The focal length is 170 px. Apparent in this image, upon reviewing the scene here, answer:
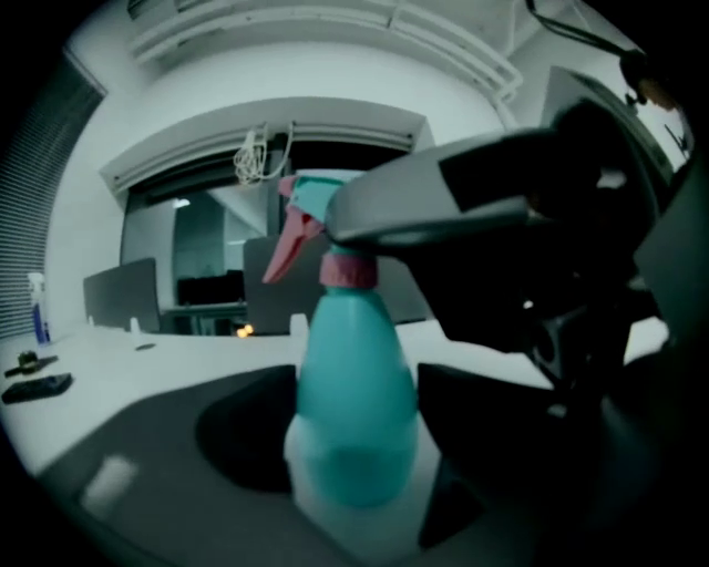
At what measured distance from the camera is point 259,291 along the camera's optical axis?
0.369 m

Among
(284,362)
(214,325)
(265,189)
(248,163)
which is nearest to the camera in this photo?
(284,362)

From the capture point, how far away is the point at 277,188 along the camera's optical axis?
71.3 centimetres

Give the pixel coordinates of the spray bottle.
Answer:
(352,404)

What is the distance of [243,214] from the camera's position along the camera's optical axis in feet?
3.244

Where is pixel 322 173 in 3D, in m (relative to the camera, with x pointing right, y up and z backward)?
(-0.230, 0.763, -1.002)

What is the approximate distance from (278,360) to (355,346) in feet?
0.830

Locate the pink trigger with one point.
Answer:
(285,246)

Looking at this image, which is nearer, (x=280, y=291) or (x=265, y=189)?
(x=280, y=291)

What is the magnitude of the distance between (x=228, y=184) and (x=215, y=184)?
0.119m

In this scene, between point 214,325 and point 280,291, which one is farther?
point 214,325

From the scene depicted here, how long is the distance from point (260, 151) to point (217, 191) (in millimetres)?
594

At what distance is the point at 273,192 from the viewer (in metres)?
0.709

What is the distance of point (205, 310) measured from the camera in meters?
1.103

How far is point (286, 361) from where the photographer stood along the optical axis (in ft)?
0.852

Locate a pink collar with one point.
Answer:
(348, 270)

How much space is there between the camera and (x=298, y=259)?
14.97 inches

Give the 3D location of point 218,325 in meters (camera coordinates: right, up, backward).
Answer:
(-1.144, -0.334, -1.135)

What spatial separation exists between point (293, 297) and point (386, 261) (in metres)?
0.244

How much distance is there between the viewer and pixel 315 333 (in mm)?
91
